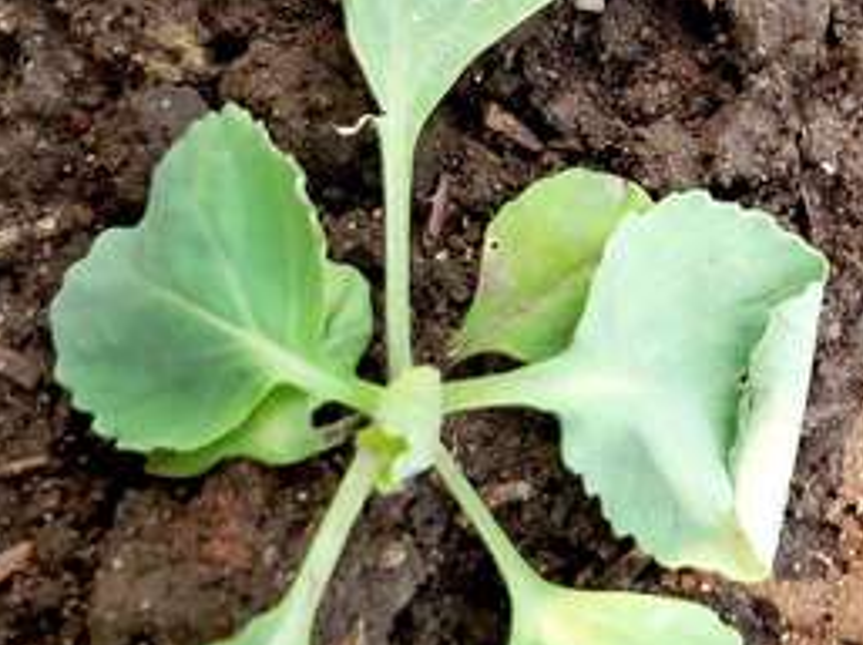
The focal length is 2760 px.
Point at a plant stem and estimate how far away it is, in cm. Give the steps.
Position in the image: (397, 243)
Endpoints: (391, 115), (397, 377)
Apparent size = √((397 − 391)² + (377 − 115)²) = 262 px
Physical size ≈ 3.6 cm
Distance = focal length × physical size ÷ apparent size = 2760 × 3.6 ÷ 262 = 37.9 cm
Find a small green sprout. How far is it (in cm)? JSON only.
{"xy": [579, 347], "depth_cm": 37.4}
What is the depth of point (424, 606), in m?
0.378
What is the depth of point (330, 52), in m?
0.396
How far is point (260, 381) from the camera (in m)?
0.364
